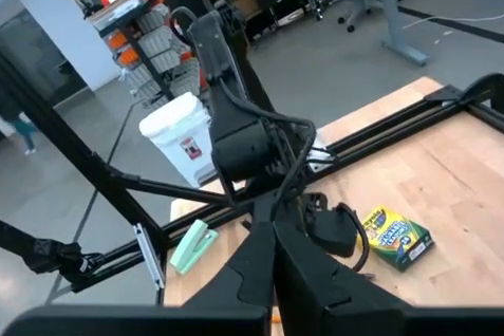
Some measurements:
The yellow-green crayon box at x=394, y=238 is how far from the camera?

Roughly 52.6cm.

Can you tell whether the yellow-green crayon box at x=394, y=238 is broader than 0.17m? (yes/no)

No.

